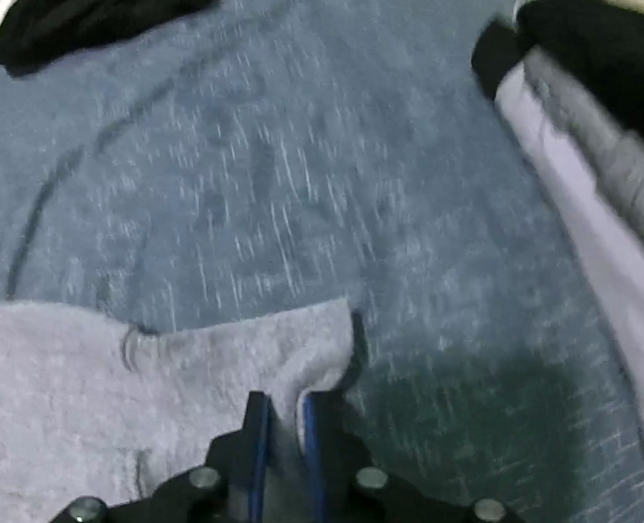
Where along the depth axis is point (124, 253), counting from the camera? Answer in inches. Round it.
7

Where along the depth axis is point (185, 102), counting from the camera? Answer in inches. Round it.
9

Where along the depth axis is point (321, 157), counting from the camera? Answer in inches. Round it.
8

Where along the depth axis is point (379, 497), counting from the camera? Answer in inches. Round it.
3

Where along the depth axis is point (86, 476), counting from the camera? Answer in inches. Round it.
4

